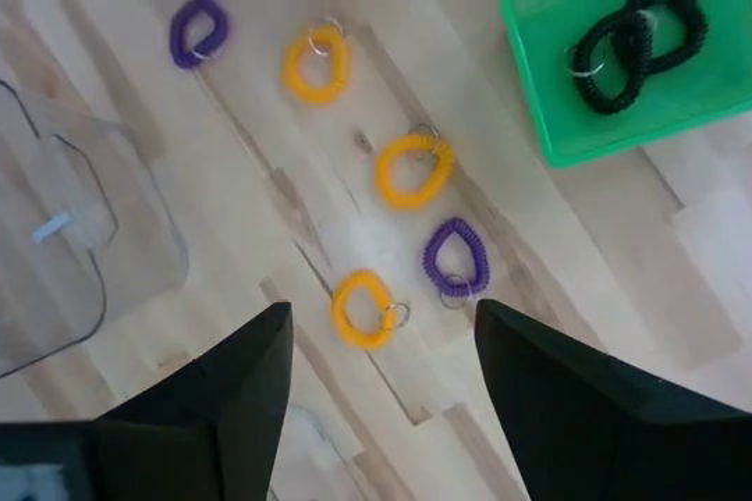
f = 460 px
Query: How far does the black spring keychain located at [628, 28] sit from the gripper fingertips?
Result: 10.5in
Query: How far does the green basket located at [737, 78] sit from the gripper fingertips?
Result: 11.7in
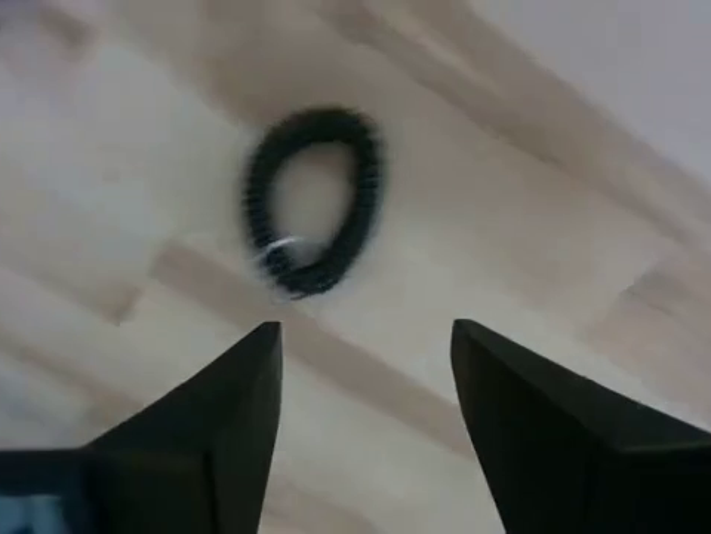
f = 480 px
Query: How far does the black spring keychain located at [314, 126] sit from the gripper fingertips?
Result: 2.6in
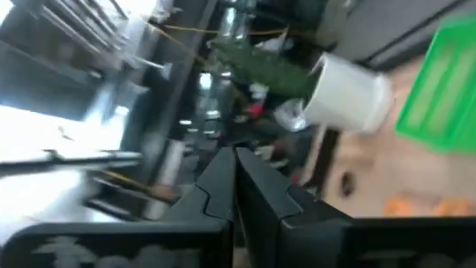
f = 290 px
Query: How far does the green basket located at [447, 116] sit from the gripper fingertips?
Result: 15.5in
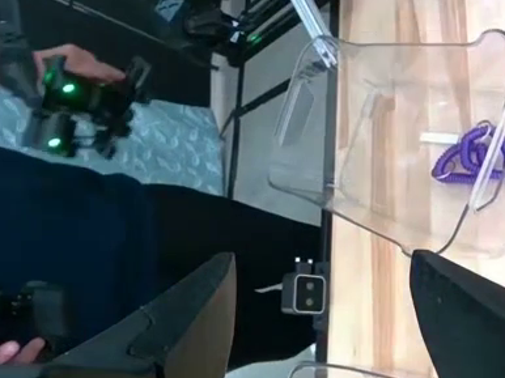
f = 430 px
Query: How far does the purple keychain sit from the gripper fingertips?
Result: 12.8in
